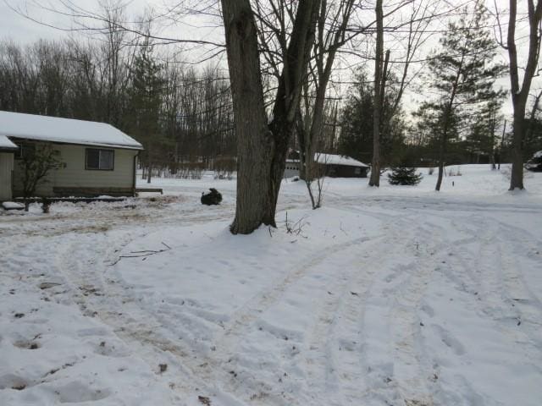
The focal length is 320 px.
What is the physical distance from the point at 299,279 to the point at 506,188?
23.4 m

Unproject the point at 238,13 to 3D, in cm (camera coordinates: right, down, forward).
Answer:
(-51, -297, 508)

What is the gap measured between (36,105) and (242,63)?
38.4m

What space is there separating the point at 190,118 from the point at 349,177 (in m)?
30.3

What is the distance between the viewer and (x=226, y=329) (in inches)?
127

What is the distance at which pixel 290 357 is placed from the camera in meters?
2.80

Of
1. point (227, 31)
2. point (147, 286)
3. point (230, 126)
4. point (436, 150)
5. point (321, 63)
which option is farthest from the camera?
point (436, 150)

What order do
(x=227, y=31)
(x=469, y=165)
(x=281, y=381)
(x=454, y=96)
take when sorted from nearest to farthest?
(x=281, y=381)
(x=227, y=31)
(x=454, y=96)
(x=469, y=165)

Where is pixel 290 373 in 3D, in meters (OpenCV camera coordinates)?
(0.15, 1.37, 2.60)

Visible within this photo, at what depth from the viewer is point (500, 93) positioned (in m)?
17.9

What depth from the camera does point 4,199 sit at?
1180 cm

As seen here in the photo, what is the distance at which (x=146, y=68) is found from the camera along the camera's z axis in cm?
2391

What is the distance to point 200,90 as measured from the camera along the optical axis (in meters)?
8.17

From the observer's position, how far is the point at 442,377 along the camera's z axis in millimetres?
2568

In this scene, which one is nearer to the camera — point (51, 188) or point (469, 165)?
point (51, 188)

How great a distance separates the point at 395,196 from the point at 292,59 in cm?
1101

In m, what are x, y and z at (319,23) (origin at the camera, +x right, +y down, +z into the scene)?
(1.11, -4.11, 7.39)

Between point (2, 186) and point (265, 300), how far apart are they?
12.6 metres

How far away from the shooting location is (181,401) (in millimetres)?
2264

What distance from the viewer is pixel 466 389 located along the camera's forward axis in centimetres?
245

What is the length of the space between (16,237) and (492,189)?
2442cm

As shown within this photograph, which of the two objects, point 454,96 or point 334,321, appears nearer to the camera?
point 334,321

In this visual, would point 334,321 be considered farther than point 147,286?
No
